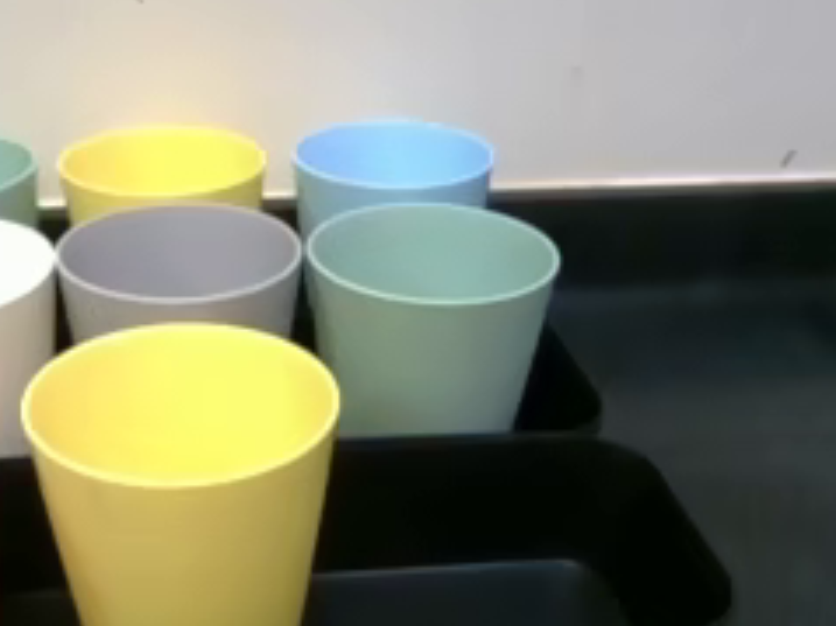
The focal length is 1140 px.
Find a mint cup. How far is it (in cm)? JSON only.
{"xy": [428, 271], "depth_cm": 37.5}
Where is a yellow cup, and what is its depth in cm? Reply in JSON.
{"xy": [180, 414], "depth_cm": 30.2}
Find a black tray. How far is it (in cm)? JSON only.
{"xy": [519, 599], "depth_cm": 33.8}
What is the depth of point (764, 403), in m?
0.437
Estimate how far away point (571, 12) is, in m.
0.454
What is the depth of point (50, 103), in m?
0.448
